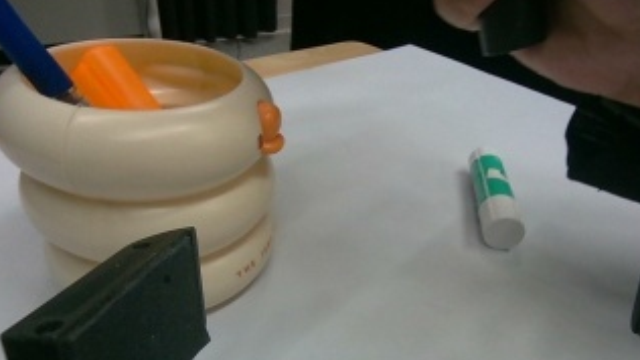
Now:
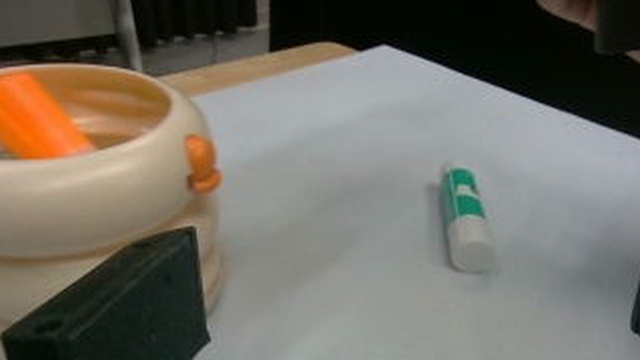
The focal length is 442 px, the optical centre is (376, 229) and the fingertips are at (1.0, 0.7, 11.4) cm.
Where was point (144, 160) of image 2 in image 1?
[218, 120]
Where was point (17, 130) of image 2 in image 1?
[103, 95]
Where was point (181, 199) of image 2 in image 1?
[251, 156]
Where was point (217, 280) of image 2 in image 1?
[268, 247]
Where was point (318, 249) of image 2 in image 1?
[358, 223]
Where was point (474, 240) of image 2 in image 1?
[505, 217]
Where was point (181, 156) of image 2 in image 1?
[253, 118]
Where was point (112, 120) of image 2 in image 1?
[180, 92]
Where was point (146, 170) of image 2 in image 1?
[220, 128]
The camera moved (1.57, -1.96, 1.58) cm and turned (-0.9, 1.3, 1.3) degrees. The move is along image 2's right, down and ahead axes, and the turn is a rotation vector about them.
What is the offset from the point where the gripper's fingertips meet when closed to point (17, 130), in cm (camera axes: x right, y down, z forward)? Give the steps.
Match in image 1: (103, 95)
Lens distortion: small
With the camera's turn undone = (103, 95) rotated by (0.9, -1.3, -1.3) degrees = (84, 92)
Shift in x = 84 - 17 = 67 px
Pixels from centre = 84 - 376 = -292 px
Depth = (focal length * move right - pixels from centre * move ahead) / shift = (442 * 1.57 - (-292) * 1.58) / 67 = (693.94 - (-461.36)) / 67 = 1155.3 / 67 = 17.2 cm
Right of the camera: about -14.2 cm
Down from the camera: about -3.9 cm
From the fingertips = (right, down, depth) - fingertips = (-14.2, -3.9, 17.2) - (1.0, 0.7, 11.4) = (-15.2, -4.6, 5.8) cm
Between the fingers? no
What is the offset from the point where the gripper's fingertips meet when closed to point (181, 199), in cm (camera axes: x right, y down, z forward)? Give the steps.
Match in image 1: (251, 156)
Lens distortion: small
With the camera's turn undone = (251, 156) rotated by (0.9, -1.3, -1.3) degrees = (238, 151)
Shift in x = 238 - 181 = 57 px
Pixels from centre = 238 - 376 = -138 px
Depth = (focal length * move right - pixels from centre * move ahead) / shift = (442 * 1.57 - (-138) * 1.58) / 57 = (693.94 - (-218.04)) / 57 = 911.98 / 57 = 16.0 cm
Right of the camera = (x - centre x) * depth / focal length = (181 - 376) * 16.0 / 442 = -7.1 cm
Down from the camera = (y - centre y) * depth / focal length = (199 - 229) * 16.0 / 442 = -1.1 cm
From the fingertips = (right, down, depth) - fingertips = (-7.1, -1.1, 16.0) - (1.0, 0.7, 11.4) = (-8.1, -1.8, 4.6) cm
Between the fingers? no
